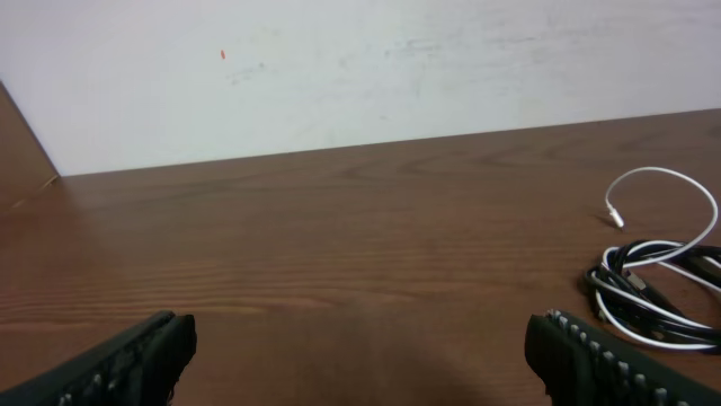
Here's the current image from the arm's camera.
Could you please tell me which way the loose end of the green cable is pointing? There is no green cable in view; the cable with the loose end is white.
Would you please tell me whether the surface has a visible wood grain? Yes, it does.
Straight-line distance, the pale wall near (337, 68) to the spot at pixel (34, 190)? 0.541 m
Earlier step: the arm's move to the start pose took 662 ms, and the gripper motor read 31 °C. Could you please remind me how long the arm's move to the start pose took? The arm's move to the start pose took 662 ms.
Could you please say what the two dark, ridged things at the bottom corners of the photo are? The gripper's fingers
What's the depth to the pale wall near (337, 68)? 0.554 m
How far away does the spot at pixel (652, 69) sit from the point where this was shot? 0.561 m
